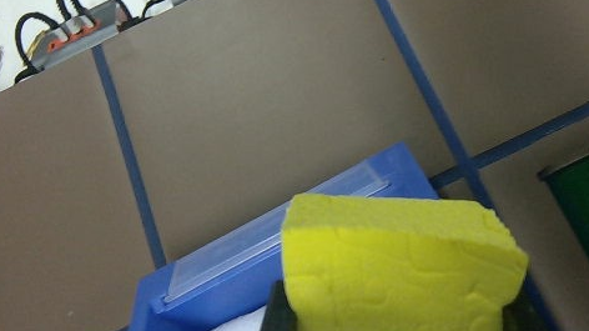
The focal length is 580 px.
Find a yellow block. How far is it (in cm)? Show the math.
Pixel: (401, 285)
Endpoints: (288, 298), (512, 298)
Apparent span = 512 - 288 = 224 px
Physical span ≈ 5.2 cm
Depth = focal length × physical span / apparent span = 580 × 5.2 / 224 = 13.5 cm
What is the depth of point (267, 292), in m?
0.38
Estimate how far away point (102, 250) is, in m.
0.45
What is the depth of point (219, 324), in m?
0.38
